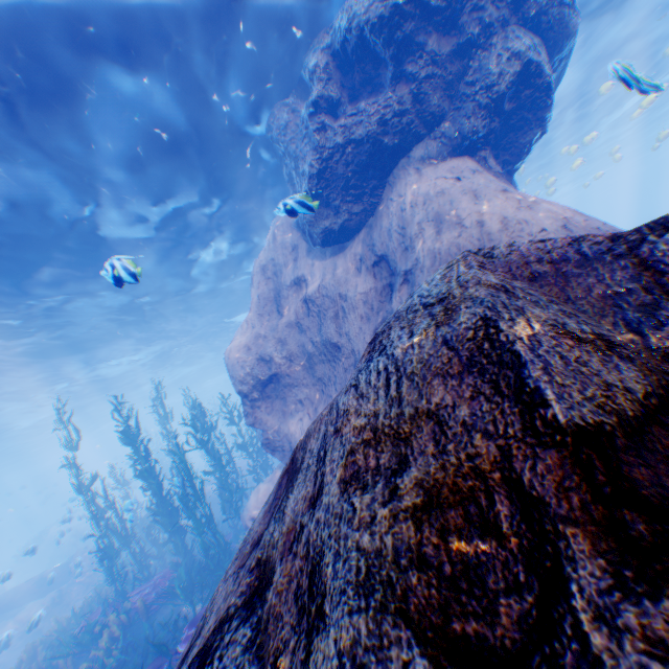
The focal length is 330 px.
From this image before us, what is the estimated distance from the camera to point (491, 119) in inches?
273

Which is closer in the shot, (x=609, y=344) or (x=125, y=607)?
(x=609, y=344)

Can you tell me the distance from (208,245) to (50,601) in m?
19.9

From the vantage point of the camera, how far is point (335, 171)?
7.92m

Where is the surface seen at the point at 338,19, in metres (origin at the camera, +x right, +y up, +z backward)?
(0.08, 6.55, -6.96)

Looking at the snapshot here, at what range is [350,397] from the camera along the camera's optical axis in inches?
74.2

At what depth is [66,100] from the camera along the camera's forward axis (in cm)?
698

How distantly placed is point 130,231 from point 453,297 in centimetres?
1322

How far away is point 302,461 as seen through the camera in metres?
2.10

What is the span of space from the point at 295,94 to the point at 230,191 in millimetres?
4301

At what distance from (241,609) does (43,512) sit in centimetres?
7028

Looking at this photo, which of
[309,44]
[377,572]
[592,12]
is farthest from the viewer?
[592,12]

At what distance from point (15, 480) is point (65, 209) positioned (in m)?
84.5

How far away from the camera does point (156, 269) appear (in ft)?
49.6

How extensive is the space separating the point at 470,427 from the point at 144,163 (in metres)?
11.3

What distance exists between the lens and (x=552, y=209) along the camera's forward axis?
231 inches

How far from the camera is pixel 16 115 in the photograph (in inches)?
268

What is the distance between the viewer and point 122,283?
5.02 metres

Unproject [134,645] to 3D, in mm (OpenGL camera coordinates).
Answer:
(-5101, -7924, -8523)

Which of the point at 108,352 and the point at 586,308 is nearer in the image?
the point at 586,308

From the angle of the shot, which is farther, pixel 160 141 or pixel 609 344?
pixel 160 141

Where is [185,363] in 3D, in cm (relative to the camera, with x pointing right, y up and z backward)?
(-1657, -320, -3722)

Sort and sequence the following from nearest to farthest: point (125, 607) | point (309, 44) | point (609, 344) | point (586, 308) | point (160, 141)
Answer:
point (609, 344) → point (586, 308) → point (309, 44) → point (160, 141) → point (125, 607)
